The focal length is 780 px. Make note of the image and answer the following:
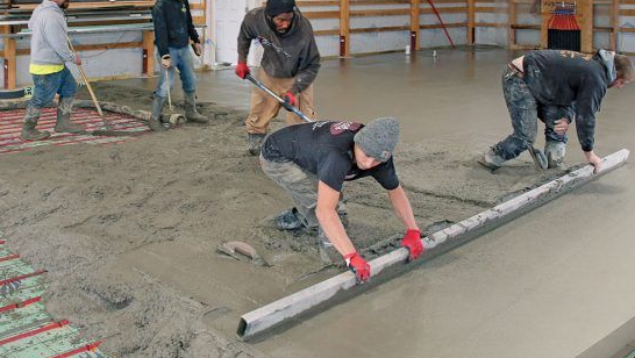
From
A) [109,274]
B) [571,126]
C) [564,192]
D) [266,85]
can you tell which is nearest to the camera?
[109,274]

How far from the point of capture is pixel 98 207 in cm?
523

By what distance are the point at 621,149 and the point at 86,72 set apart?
771 cm

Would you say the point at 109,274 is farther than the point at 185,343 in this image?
Yes

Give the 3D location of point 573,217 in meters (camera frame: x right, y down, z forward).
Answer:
(1.69, 0.26, 5.12)

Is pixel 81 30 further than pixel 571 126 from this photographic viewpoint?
Yes

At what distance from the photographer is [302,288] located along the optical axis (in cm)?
396

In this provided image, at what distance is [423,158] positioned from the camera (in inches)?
263

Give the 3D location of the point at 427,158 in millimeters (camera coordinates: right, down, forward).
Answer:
(943, -174, 6666)

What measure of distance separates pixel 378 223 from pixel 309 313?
1.35 m

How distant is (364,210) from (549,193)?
1323 millimetres

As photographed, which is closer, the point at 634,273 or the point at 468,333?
the point at 468,333

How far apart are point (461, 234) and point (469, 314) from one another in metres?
0.94

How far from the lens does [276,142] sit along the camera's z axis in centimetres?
438

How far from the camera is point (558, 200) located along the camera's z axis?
18.0 ft

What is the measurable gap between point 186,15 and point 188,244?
160 inches

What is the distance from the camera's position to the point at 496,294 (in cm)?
396

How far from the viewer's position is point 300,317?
3.68m

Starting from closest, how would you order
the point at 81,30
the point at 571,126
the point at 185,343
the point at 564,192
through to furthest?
the point at 185,343 < the point at 564,192 < the point at 571,126 < the point at 81,30

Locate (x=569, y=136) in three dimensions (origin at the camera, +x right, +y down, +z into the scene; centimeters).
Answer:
(245, -41, 758)

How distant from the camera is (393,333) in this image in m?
3.55

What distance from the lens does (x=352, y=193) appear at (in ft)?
18.4

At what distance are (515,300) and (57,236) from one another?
2711 millimetres
